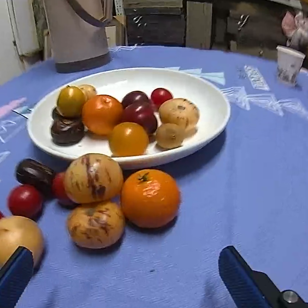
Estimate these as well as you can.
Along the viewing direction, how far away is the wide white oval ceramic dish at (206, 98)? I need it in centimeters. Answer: about 28.7 centimeters
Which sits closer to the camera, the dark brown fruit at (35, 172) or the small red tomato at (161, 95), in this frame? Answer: the dark brown fruit
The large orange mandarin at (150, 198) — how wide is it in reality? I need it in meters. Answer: about 0.044 meters
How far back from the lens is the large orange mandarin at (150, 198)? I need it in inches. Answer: about 6.1 inches
